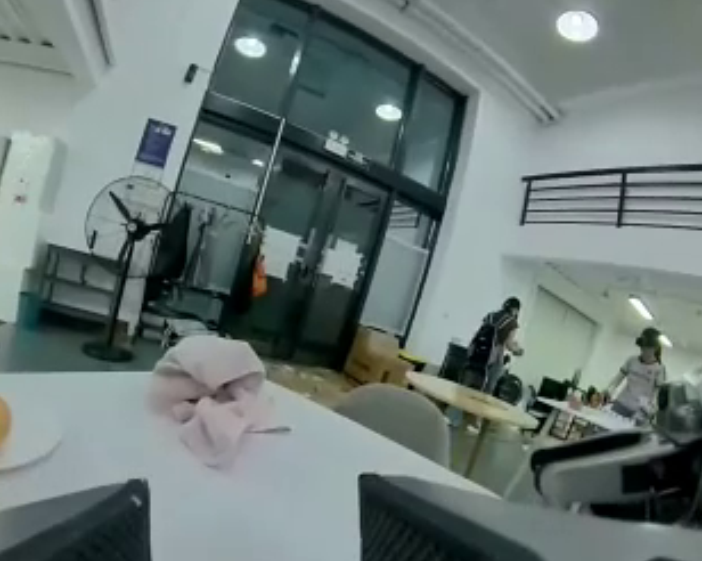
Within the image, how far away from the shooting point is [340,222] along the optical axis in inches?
167.91

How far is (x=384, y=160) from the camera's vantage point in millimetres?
4536

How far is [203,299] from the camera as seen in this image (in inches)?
133.18

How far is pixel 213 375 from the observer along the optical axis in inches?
15.98

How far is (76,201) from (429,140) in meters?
4.526

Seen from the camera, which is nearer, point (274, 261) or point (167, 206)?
point (167, 206)

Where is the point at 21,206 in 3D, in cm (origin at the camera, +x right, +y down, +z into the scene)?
(-259.4, -70.0, 195.7)

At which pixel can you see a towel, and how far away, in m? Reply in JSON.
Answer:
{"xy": [208, 393], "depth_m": 0.397}

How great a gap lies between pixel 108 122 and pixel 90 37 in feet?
2.766

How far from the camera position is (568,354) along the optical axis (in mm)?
6026

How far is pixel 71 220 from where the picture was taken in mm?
2469

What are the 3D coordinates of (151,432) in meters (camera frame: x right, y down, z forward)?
(-0.230, 0.181, 0.335)

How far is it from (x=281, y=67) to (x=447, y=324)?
387.4 cm

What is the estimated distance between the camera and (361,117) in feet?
14.250

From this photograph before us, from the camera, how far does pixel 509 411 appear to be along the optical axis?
1373 millimetres

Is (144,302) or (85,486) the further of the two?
(144,302)

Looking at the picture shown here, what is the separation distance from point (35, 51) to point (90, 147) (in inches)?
46.64

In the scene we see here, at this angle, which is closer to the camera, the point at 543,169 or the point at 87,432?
the point at 87,432
